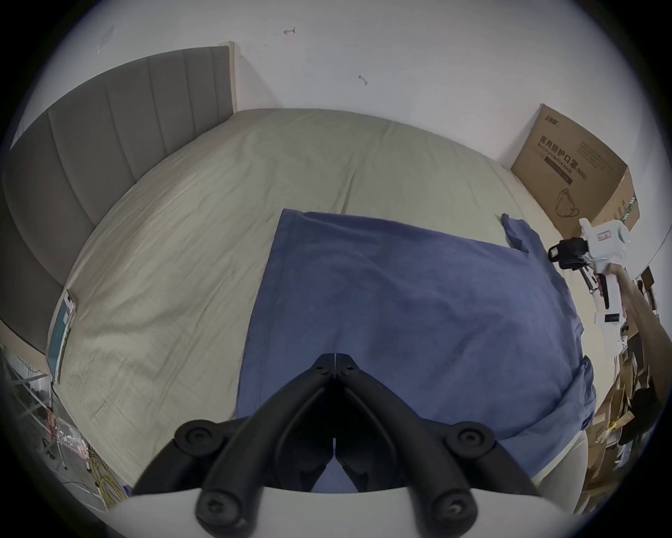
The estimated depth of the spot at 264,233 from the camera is 9.5 inches.
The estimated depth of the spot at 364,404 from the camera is 2.5 inches.
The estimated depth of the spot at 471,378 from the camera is 6.4 inches.
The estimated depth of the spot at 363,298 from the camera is 8.0 inches.
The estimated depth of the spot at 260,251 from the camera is 8.8 inches.
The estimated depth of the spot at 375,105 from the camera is 26.3 inches.
